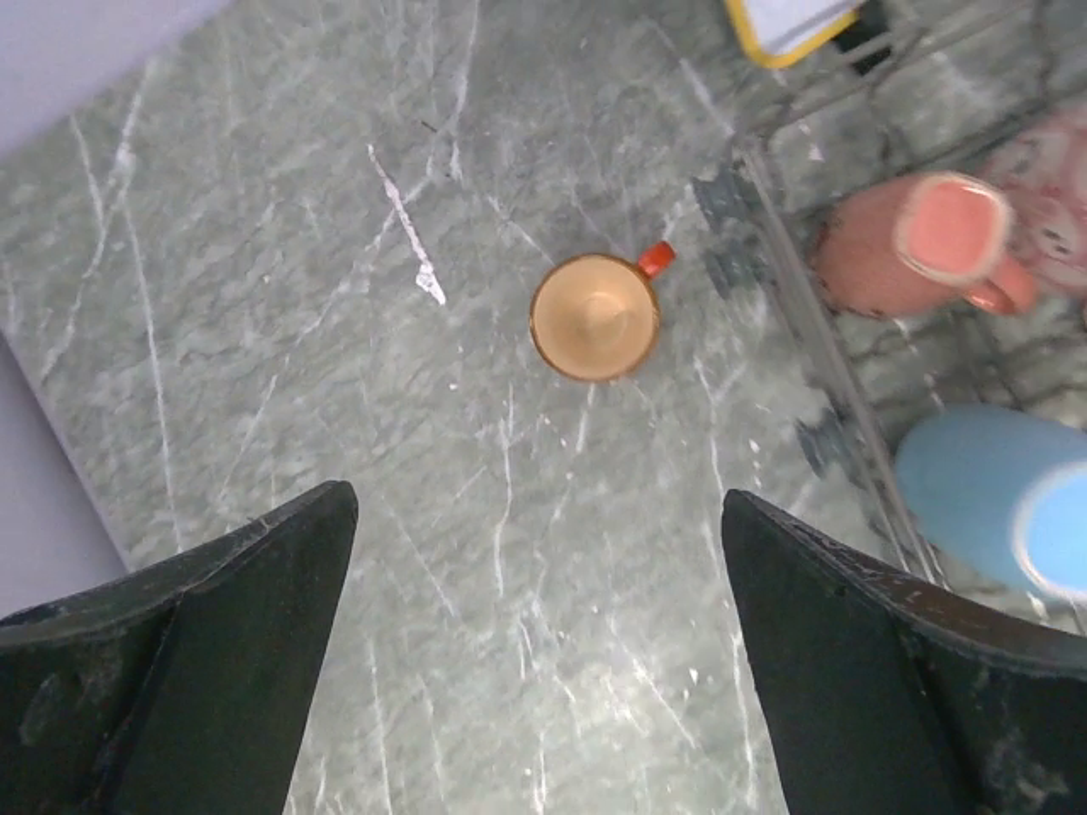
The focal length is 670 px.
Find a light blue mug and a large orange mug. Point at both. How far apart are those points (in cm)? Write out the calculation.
Light blue mug: at (991, 476), depth ≈ 28.1 cm
Large orange mug: at (911, 245), depth ≈ 27.3 cm
Offset across the image ≈ 10.4 cm
Depth offset = 28.1 - 27.3 = 0.8 cm
Straight-line distance = √(offset across the image² + depth offset²) = √(10.4² + 0.8²) = 10.4 cm
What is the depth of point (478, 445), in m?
0.407
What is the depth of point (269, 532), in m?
0.106
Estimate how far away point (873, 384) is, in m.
0.371
